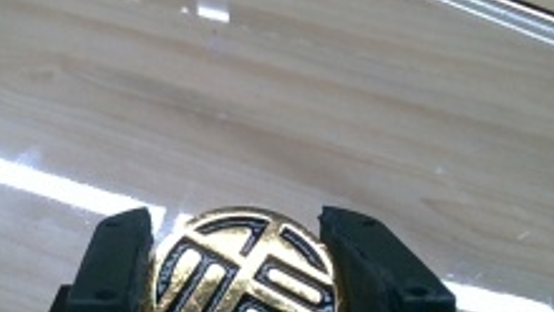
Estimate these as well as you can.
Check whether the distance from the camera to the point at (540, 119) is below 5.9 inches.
No
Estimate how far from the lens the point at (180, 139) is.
8.3 inches
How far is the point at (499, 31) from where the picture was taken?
11.0 inches
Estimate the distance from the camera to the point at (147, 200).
7.6 inches
